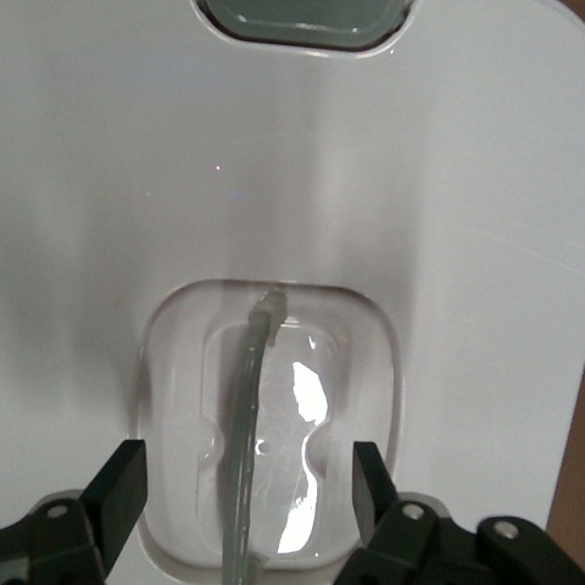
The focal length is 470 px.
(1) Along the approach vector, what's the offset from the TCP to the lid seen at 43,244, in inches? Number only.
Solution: 0.7
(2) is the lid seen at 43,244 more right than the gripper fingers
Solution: No
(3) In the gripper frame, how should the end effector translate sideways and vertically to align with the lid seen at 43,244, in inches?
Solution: 3.0 to the left, then 3.2 up
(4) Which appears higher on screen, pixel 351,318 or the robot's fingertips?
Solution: Pixel 351,318
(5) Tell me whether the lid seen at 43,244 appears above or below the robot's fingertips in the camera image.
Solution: Above
